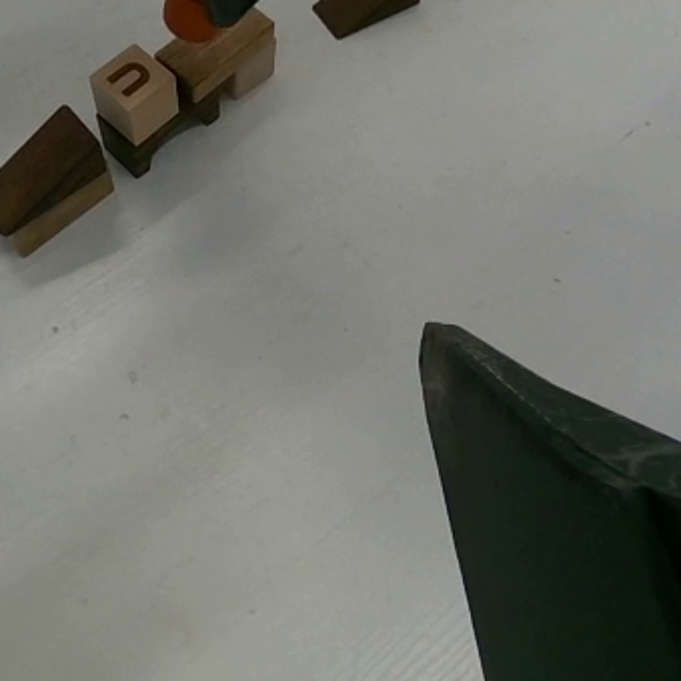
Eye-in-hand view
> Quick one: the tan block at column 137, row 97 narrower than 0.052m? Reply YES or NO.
YES.
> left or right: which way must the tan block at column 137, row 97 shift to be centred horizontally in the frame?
Right.
